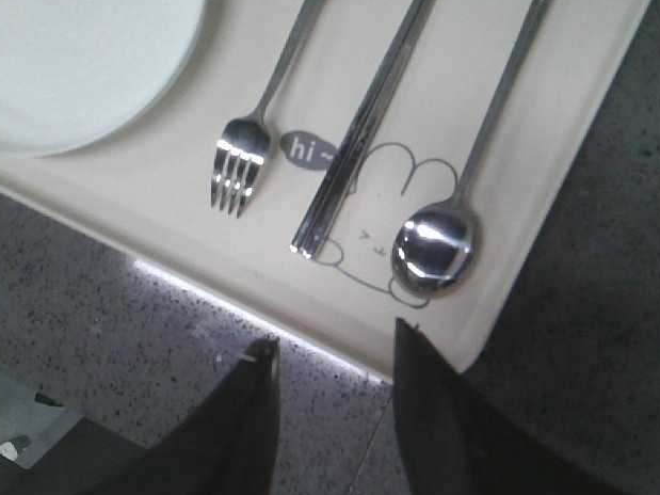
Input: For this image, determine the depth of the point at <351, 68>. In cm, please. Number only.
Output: 25.8
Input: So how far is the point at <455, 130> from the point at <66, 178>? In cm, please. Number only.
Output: 20.1
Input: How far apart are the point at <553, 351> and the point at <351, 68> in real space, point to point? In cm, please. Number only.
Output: 16.5
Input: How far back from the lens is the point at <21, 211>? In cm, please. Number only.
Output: 28.0
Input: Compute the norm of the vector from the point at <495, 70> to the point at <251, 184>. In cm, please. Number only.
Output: 12.9
